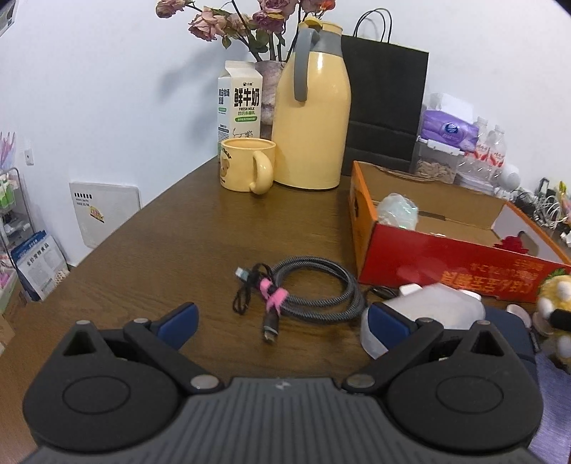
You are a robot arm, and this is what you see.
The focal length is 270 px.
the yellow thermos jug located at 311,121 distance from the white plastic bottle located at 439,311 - 35.5 centimetres.
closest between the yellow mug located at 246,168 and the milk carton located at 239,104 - The yellow mug.
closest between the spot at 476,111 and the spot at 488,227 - The spot at 488,227.
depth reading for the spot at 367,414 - 4.6 centimetres.
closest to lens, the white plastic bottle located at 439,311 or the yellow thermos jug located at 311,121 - The white plastic bottle.
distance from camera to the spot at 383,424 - 4.3 centimetres.
